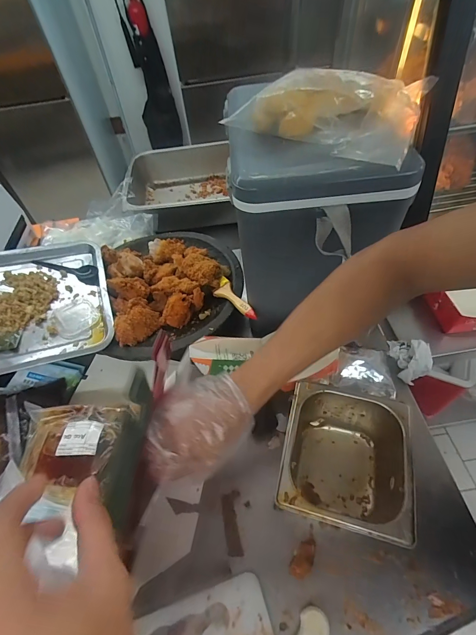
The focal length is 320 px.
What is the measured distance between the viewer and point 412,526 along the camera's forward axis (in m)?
0.363

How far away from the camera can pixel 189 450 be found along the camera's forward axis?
32.4cm

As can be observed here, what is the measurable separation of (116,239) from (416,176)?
0.634 m

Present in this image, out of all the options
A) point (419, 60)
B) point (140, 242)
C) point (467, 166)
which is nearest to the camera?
point (419, 60)

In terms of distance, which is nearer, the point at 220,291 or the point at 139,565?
the point at 139,565

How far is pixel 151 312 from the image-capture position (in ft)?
2.030

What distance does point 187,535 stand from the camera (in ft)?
1.500

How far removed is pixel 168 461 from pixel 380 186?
399mm

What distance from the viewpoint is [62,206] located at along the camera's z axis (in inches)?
80.66

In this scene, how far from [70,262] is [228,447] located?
572mm

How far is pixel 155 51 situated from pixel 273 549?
7.672ft

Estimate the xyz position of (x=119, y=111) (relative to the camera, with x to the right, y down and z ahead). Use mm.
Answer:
(-792, -1375, 2117)

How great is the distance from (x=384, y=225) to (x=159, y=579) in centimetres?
57.1

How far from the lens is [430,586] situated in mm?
400

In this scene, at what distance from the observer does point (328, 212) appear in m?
0.417

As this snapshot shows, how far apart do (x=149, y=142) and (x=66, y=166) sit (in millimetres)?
558

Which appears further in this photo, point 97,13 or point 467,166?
point 97,13

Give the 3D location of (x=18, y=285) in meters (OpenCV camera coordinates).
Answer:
(-0.425, -0.062, 0.616)

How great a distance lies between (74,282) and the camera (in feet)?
2.174

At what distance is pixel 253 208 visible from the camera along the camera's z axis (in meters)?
0.409

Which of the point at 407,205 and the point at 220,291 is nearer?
the point at 407,205

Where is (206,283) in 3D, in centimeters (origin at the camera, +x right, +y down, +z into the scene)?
(-6.2, -6.7, 62.9)

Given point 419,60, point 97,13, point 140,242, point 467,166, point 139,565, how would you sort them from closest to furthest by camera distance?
point 139,565 → point 419,60 → point 467,166 → point 140,242 → point 97,13
